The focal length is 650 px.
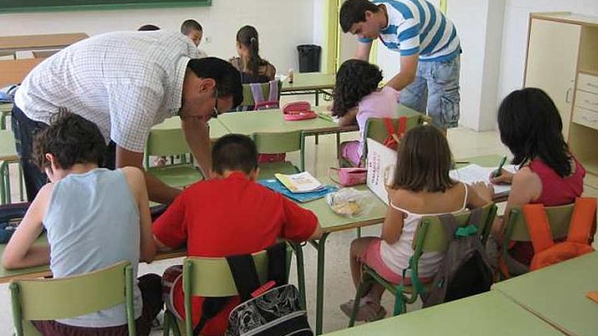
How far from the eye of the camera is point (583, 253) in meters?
2.33

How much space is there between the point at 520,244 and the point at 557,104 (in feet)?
10.5

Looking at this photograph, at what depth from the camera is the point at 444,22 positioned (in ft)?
13.8

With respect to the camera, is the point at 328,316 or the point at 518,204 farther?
the point at 328,316

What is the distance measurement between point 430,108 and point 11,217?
9.22ft

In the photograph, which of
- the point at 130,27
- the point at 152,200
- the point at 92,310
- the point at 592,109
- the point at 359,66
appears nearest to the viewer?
the point at 92,310

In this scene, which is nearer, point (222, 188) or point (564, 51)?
point (222, 188)

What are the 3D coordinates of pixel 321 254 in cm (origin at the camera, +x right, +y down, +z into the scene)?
(9, 36, 269)

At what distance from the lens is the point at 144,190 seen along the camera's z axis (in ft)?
7.00

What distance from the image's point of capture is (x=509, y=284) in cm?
201

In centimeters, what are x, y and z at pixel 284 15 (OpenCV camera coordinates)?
(-19, -204, 864)

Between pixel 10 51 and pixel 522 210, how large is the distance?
19.0ft

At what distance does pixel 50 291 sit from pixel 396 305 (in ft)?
4.32

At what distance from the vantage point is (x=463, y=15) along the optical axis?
643 cm

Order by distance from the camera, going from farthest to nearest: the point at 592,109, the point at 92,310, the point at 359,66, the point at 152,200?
1. the point at 592,109
2. the point at 359,66
3. the point at 152,200
4. the point at 92,310

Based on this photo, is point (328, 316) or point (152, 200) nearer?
point (152, 200)

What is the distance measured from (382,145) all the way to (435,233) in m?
0.54

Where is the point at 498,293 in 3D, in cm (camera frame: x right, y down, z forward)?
(60, 38, 196)

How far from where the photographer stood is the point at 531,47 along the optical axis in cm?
558

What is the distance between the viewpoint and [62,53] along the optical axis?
8.53ft

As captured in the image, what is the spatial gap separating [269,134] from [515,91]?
1.44 meters

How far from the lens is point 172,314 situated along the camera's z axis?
2.35 metres

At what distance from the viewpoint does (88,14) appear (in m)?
7.80
